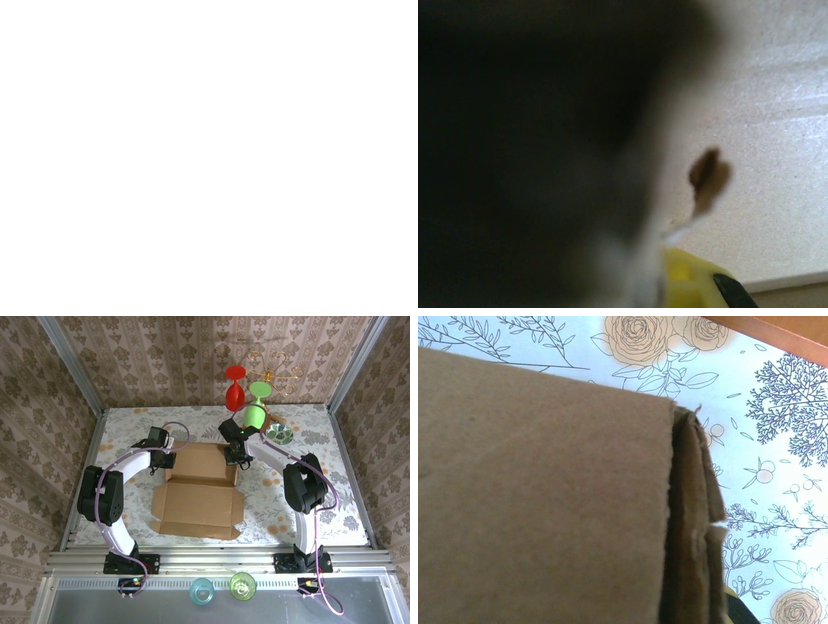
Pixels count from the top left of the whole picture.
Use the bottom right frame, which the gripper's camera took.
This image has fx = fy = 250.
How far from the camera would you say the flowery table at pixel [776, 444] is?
0.159 meters

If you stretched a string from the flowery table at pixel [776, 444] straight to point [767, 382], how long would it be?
0.039 meters

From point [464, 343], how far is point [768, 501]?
0.213 meters

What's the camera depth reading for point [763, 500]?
0.164 meters

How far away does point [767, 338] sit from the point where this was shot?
0.145 meters

